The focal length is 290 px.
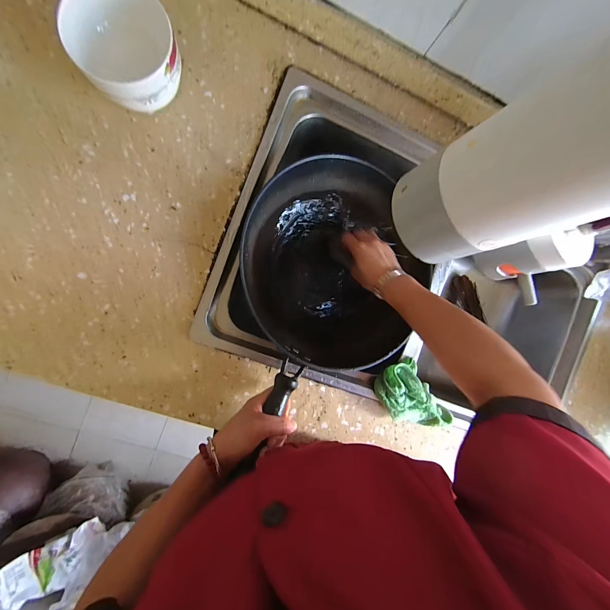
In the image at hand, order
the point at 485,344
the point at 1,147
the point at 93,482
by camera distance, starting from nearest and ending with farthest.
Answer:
the point at 485,344
the point at 1,147
the point at 93,482

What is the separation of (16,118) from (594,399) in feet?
3.610

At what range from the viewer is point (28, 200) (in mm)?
388

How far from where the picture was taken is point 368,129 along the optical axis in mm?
465

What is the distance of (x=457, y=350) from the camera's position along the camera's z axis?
356mm

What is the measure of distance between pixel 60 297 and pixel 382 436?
53.3cm

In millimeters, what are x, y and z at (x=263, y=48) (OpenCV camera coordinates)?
(-62, -379, 430)

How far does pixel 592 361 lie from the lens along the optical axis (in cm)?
57.5

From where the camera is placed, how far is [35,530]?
35.41 inches

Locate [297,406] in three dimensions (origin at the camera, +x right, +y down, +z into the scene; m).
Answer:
(-0.012, 0.162, 0.465)

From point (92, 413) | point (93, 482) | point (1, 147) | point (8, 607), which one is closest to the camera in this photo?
point (1, 147)

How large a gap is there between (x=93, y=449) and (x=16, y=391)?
0.386 meters

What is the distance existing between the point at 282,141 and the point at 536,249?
1.277 feet

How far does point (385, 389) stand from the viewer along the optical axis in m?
0.474

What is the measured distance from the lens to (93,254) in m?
0.405

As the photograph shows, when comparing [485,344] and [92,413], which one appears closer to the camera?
[485,344]

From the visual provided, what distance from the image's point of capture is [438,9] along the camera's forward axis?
0.352 meters

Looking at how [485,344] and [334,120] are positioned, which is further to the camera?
[334,120]

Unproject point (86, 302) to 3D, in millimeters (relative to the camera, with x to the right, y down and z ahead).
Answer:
(-306, -4, 407)

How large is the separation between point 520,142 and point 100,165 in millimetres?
484

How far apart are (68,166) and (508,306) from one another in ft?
2.870

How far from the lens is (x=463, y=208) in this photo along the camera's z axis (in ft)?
0.481

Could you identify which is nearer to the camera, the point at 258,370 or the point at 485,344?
the point at 485,344
